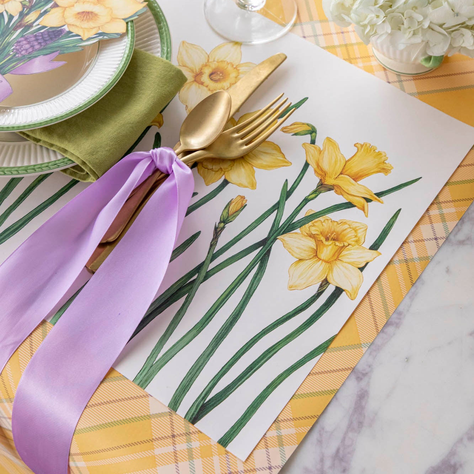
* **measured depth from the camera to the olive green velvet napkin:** 56.7 centimetres.
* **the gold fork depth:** 58.8 centimetres.
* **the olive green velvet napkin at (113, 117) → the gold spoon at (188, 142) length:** 6.1 centimetres.
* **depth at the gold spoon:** 58.1 centimetres.
